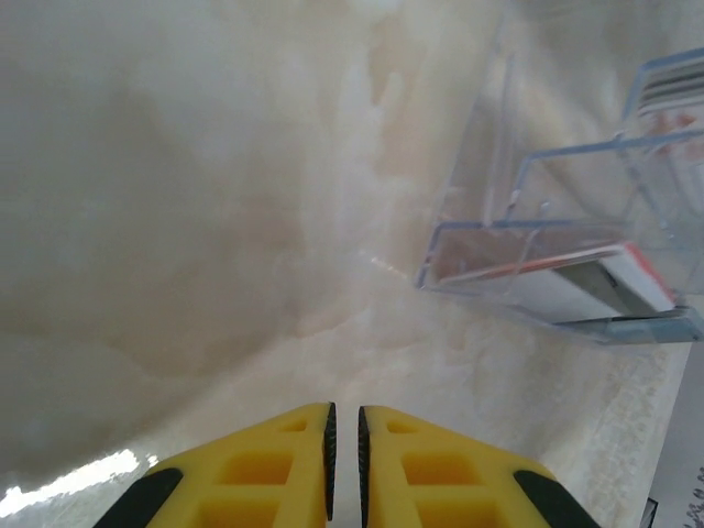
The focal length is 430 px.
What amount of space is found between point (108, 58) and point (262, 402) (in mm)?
82

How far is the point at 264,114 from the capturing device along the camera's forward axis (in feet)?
0.309

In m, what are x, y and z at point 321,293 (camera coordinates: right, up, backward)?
(-0.006, -0.007, -0.117)

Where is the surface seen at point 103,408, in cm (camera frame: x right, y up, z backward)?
(-4.8, -2.8, -8.6)

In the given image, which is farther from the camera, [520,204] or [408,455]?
[520,204]

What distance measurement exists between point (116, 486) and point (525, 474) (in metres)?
0.082

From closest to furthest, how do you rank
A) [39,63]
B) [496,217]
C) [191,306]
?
[39,63] < [191,306] < [496,217]

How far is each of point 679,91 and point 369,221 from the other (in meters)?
0.082

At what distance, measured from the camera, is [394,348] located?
14.3 centimetres

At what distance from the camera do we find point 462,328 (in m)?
0.167

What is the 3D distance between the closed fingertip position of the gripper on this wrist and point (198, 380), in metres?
0.035

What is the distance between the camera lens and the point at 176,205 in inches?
3.39

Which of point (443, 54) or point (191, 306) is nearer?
point (191, 306)

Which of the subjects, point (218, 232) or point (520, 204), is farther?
point (520, 204)

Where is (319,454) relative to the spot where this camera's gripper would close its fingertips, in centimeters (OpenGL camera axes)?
(-0.5, 0.4, 2.5)

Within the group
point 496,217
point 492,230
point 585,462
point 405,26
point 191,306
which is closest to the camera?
point 191,306

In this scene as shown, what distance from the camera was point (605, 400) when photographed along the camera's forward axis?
33.1cm

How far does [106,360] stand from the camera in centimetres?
8.4

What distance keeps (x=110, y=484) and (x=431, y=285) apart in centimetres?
10.5

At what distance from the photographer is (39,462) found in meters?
0.080

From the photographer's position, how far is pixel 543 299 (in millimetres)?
157

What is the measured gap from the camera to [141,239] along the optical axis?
3.28 inches

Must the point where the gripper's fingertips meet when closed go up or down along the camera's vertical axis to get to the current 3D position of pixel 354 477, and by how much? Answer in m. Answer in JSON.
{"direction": "down", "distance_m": 0.036}

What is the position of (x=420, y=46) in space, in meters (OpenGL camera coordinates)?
(0.021, 0.062, -0.120)

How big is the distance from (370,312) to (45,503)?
87 mm

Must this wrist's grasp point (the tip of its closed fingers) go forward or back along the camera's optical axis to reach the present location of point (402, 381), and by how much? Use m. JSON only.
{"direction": "forward", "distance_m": 0.056}

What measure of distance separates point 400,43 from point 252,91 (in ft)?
0.156
